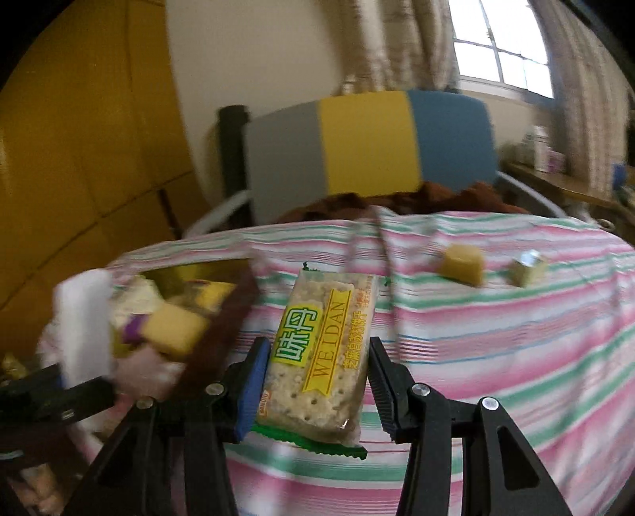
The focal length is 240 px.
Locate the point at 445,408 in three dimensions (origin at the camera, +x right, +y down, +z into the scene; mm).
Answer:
(43, 43, 64)

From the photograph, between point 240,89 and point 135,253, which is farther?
point 240,89

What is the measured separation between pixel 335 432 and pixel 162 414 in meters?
0.067

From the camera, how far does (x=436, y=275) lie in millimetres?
289

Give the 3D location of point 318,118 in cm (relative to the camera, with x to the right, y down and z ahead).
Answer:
(1.0, -66.5, 85.8)

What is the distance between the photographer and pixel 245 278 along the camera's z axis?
11.04 inches

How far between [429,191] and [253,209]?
763 millimetres

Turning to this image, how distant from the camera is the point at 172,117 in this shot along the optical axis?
102.1 cm

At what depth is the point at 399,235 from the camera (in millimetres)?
377

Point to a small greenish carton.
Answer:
(526,268)

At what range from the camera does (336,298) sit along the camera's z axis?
125 mm

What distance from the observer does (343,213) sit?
0.684 meters

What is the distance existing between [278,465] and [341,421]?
0.106 metres

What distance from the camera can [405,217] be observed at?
0.448 meters

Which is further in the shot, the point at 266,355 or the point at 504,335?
the point at 504,335

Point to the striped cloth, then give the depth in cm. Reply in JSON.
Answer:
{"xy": [516, 357], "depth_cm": 16.5}

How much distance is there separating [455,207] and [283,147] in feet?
2.461

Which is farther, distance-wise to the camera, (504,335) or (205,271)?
(205,271)

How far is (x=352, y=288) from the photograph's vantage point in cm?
12.9

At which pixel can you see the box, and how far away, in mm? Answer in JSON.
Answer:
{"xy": [230, 313], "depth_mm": 246}
